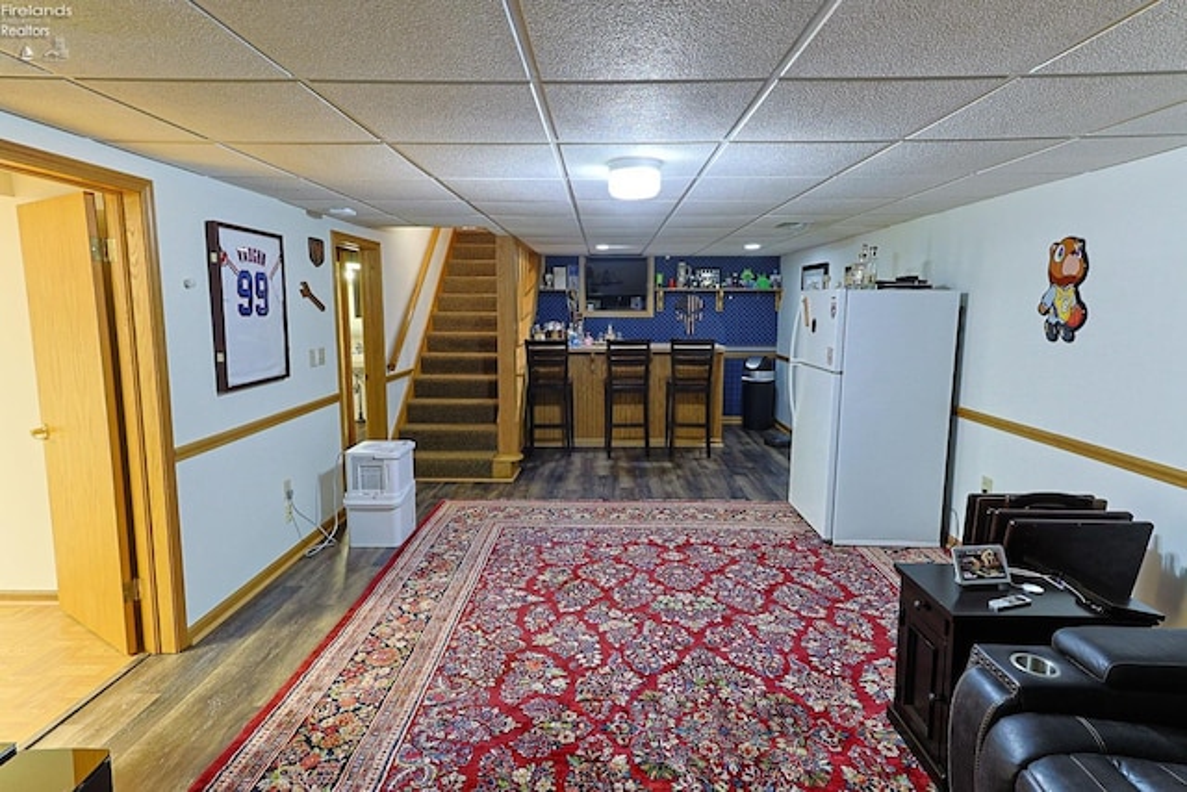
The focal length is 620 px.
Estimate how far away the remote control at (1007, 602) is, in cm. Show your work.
Opposite edges: (988, 607), (1031, 598)
True size across the line of sight: about 13.8 cm
Size in pixels = sqrt((1031 - 988)^2 + (607 - 598)^2) = 44 px
Depth = focal length * true size / size in pixels = 620 * 13.8 / 44 = 194.5 cm
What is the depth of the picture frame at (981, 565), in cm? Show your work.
Opposite edges: (952, 564), (1008, 564)
True size across the line of sight: about 18.8 cm
Size in pixels = 1008 - 952 = 56 px
Depth = focal length * true size / size in pixels = 620 * 18.8 / 56 = 208.1 cm
